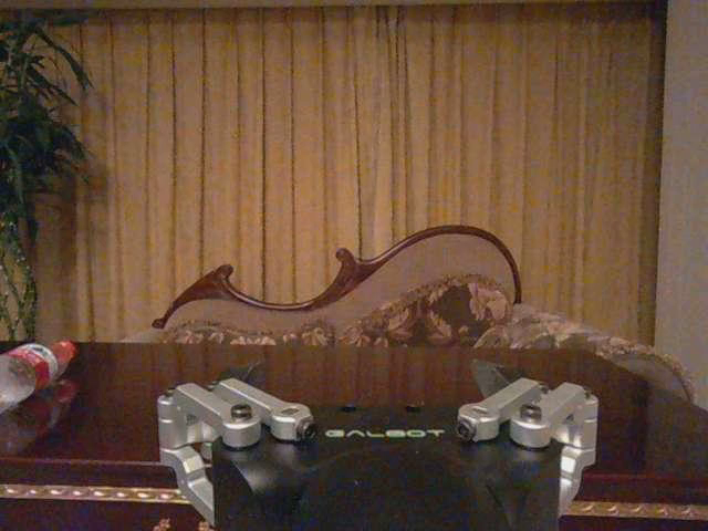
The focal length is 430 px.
The bottle near (33, 363) and point (254, 250) sit about 2.0 meters from each other.
The bottle near (33, 363) sits 0.5 meters from the camera.
The depth of point (290, 204) is 2.5 meters.
The distance between the lens and point (326, 24) is 2.5 meters.
